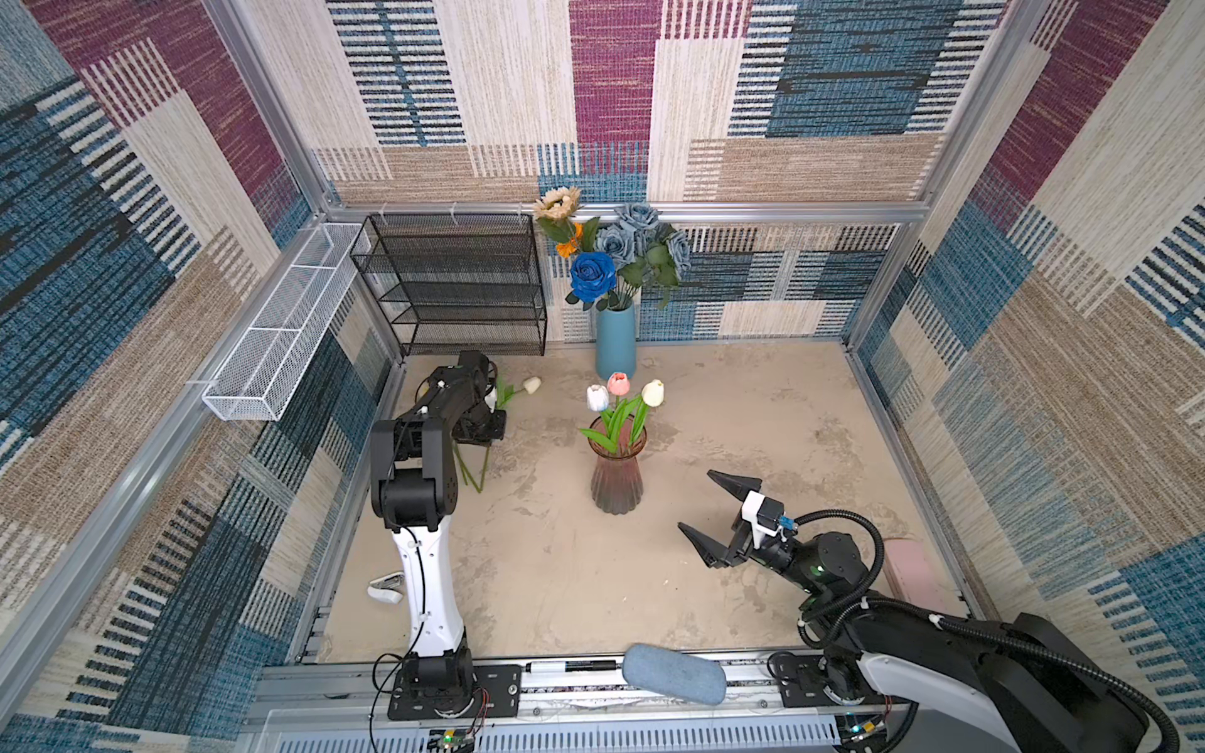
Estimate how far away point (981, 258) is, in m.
0.85
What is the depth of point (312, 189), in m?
0.91
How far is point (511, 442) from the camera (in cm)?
104.9
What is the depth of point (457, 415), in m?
0.72
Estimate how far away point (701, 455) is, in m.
1.03
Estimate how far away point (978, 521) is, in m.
0.87
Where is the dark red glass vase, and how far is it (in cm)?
(617, 489), 87.0 cm
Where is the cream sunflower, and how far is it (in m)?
(556, 204), 0.869 m
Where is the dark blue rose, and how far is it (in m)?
(594, 274), 0.717 m
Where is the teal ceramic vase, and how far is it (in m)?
(616, 338), 1.068 m
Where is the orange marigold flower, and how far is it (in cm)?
(565, 250), 96.0 cm
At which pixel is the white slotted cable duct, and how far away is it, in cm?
(797, 733), 71.5 cm
